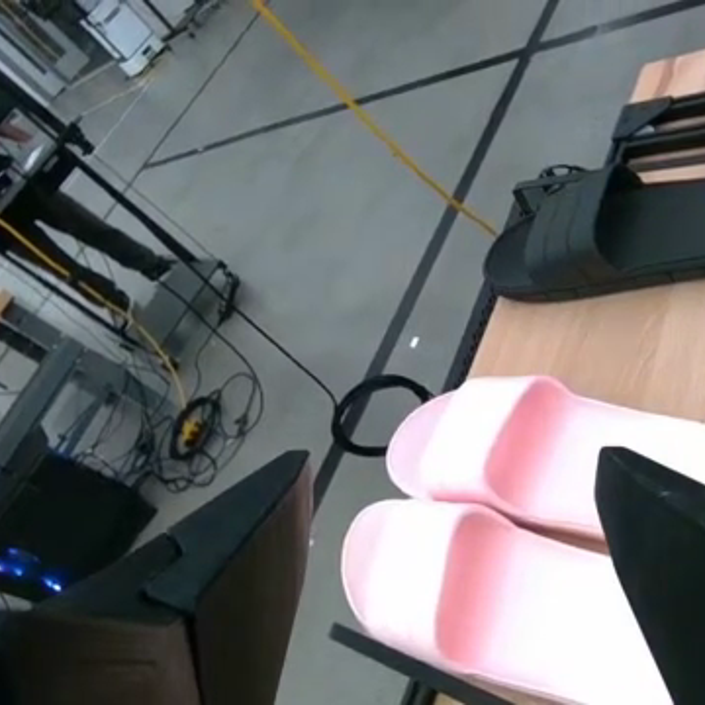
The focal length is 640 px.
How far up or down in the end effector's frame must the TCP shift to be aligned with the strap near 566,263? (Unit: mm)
down 41mm

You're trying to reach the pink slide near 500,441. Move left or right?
right

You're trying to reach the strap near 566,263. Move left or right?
right

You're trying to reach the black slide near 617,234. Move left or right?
right

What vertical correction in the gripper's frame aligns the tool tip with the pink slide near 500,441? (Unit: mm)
down 132mm

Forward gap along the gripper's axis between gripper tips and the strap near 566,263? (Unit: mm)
around 383mm

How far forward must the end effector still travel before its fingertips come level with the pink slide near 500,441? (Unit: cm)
around 26.6cm

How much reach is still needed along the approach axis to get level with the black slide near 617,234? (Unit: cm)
around 40.5cm

